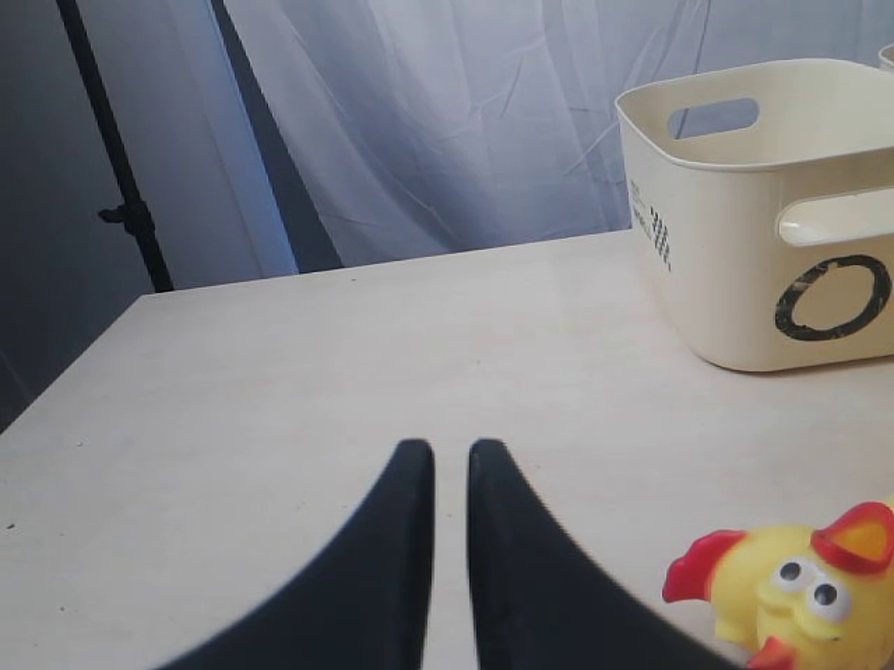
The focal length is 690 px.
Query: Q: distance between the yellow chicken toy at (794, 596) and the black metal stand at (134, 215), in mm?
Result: A straight line from the yellow chicken toy at (794, 596) to the black metal stand at (134, 215) would be 787 mm long.
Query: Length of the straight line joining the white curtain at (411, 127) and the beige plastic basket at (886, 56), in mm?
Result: From the white curtain at (411, 127) to the beige plastic basket at (886, 56) it is 500 mm.
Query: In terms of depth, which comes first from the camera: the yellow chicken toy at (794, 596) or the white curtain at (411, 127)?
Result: The nearer to the camera, of the yellow chicken toy at (794, 596) and the white curtain at (411, 127), is the yellow chicken toy.
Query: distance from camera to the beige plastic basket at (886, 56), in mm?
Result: The beige plastic basket at (886, 56) appears at a camera distance of 531 mm.
